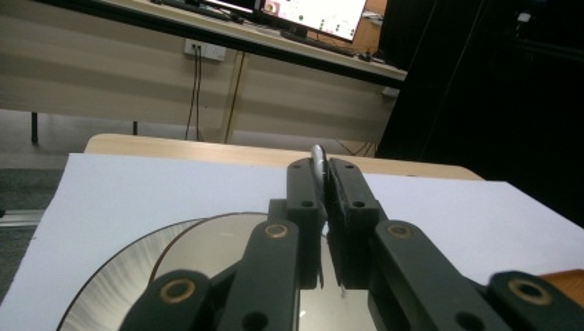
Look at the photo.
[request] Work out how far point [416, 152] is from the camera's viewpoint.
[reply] 1.54 m.
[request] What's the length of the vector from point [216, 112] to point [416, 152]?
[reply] 1.02 m or so.
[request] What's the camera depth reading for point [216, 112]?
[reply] Maybe 1.43 m.
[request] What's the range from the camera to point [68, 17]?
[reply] Depth: 1.04 m.
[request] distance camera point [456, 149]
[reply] Approximately 1.44 m.
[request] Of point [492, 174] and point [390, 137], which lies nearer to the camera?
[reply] Point [492, 174], it seems.
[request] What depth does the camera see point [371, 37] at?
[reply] Estimated at 2.18 m.
